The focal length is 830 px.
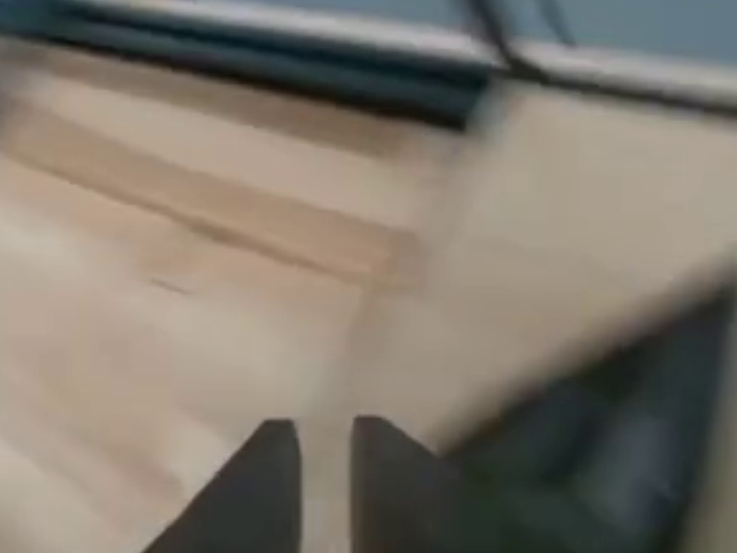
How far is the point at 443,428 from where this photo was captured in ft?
0.69

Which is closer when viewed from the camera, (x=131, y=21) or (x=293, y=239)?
(x=293, y=239)

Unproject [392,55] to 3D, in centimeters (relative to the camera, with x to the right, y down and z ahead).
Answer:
(0.8, -8.0, 30.8)

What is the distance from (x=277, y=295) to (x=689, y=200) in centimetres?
14.7

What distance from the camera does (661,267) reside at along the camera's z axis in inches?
8.08

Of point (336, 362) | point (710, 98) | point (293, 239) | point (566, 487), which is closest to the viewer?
point (566, 487)

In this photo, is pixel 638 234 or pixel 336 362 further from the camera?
pixel 336 362

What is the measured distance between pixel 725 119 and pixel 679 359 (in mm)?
76

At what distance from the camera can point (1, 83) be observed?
0.45m

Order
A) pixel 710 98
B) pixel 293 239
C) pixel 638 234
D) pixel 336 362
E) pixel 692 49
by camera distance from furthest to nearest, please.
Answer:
pixel 692 49 > pixel 293 239 > pixel 336 362 > pixel 710 98 > pixel 638 234

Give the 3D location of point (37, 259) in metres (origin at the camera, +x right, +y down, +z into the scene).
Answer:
(-0.154, -0.008, 0.370)

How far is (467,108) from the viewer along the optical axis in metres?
0.29

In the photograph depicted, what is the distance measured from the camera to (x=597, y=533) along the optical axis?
0.507ft

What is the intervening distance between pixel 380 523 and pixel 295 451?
0.46 inches

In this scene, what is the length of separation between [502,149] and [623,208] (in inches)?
1.51

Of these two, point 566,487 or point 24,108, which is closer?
point 566,487

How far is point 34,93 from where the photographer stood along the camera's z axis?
42.9 cm

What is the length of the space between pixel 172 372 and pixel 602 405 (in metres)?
0.19

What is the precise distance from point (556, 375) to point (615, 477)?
23 mm

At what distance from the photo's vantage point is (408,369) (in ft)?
0.72

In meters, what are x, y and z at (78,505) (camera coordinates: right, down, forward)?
(-0.110, 0.087, 0.300)

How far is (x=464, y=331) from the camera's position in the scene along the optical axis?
0.719 feet

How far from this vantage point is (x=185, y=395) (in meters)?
0.30
